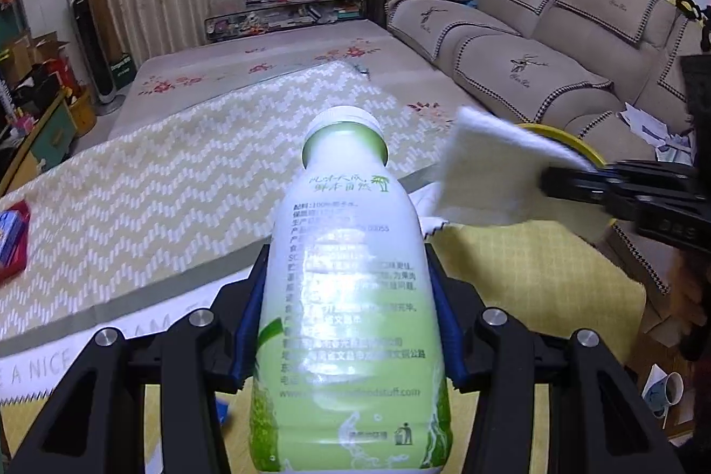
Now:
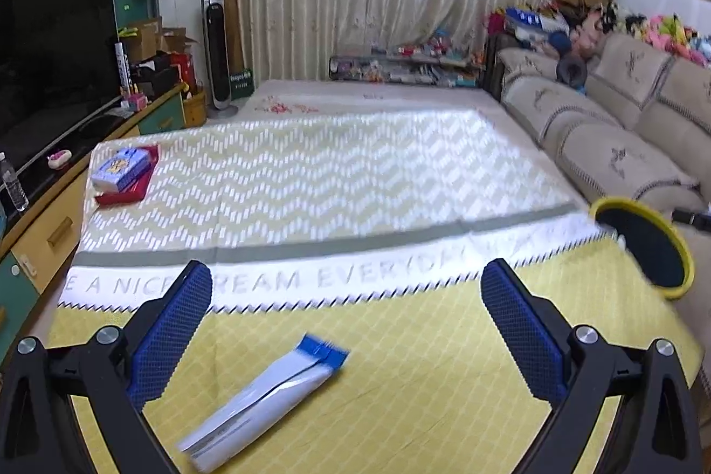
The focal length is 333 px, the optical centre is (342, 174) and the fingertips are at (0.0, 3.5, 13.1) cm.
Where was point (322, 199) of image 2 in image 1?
[179, 219]
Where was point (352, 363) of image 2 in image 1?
[238, 408]
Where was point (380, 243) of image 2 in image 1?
[246, 257]
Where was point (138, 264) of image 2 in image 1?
[40, 342]
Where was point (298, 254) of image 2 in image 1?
[167, 292]
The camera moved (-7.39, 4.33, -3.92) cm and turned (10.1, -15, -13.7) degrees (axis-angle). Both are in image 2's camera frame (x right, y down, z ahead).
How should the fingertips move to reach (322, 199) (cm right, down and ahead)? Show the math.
In image 1: (179, 219)
Lens distortion: too large to triangulate
Depth ≈ 37.6 cm
Right of the camera = (x - centre x) · depth / focal length = (322 - 342) · 37.6 / 333 = -2.3 cm
Down from the camera = (y - centre y) · depth / focal length = (199 - 174) · 37.6 / 333 = 2.8 cm
From the fingertips = (right, down, depth) - fingertips = (-2.3, 2.8, 37.6) - (0.0, 3.5, 13.1) = (-2.3, -0.7, 24.5) cm
Is that point where the fingertips would close? no
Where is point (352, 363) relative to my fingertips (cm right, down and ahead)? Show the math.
In image 1: (238, 408)
Lens distortion: too large to triangulate
Depth ≈ 21.2 cm
Right of the camera ≈ 0.7 cm
Down from the camera ≈ 13.6 cm
From the fingertips = (right, down, depth) - fingertips = (0.7, 13.6, 21.2) - (0.0, 3.5, 13.1) = (0.7, 10.1, 8.1) cm
Is that point where the fingertips would close? no
